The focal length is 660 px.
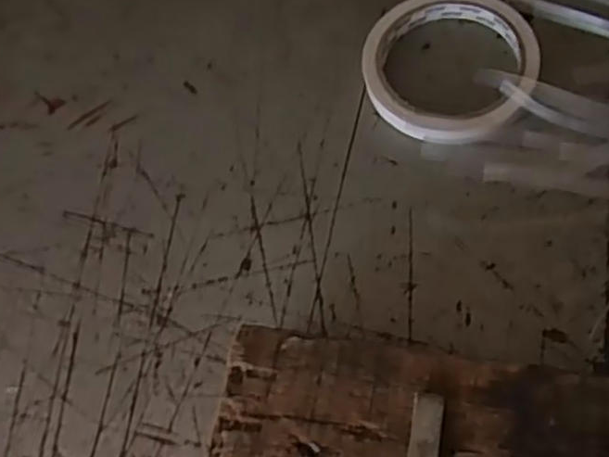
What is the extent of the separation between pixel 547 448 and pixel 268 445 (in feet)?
0.323

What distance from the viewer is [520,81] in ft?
1.084

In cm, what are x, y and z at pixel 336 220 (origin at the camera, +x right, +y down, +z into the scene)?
(1.8, -0.5, 33.2)

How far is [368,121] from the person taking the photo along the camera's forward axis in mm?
352

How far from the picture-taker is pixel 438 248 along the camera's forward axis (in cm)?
31.5

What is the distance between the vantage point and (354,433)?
0.796ft

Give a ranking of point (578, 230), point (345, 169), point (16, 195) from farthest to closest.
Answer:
point (16, 195), point (345, 169), point (578, 230)

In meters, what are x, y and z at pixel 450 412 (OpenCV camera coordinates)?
(0.053, 0.066, 0.237)

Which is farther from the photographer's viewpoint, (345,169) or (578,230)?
(345,169)

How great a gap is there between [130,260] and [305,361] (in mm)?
128

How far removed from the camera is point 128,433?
31.3cm

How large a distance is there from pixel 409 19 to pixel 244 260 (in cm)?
16.3

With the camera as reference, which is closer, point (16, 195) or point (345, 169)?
point (345, 169)

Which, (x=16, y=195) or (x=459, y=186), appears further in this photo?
(x=16, y=195)

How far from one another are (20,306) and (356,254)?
161 mm

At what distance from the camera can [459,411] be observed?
23.7cm

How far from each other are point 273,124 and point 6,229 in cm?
14.3

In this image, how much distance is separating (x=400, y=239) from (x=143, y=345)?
0.128 meters

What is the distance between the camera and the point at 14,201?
37.8 centimetres

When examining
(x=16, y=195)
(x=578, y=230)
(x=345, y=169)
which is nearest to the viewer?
(x=578, y=230)

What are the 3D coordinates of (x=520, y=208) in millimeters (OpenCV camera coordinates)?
(108, -10, 314)

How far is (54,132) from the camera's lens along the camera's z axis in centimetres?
39.0

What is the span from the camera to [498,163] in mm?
326
